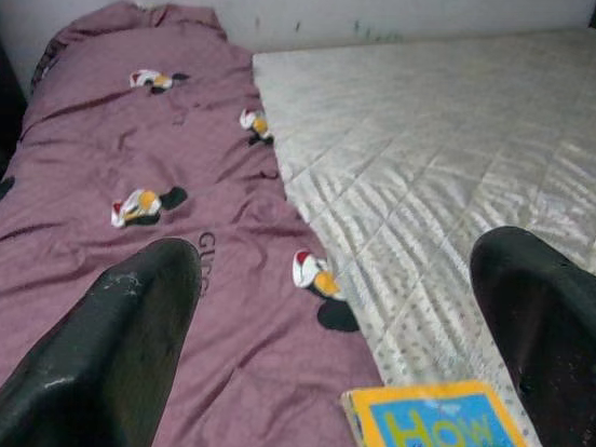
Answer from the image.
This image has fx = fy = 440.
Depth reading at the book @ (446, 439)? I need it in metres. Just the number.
0.383
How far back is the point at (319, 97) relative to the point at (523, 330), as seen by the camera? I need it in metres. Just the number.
0.949
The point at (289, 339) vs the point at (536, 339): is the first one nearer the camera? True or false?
False
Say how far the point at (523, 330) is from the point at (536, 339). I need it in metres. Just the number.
0.004
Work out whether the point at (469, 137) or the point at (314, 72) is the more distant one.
point at (314, 72)
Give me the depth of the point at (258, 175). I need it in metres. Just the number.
0.719
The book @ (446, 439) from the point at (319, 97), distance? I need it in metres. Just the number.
0.813
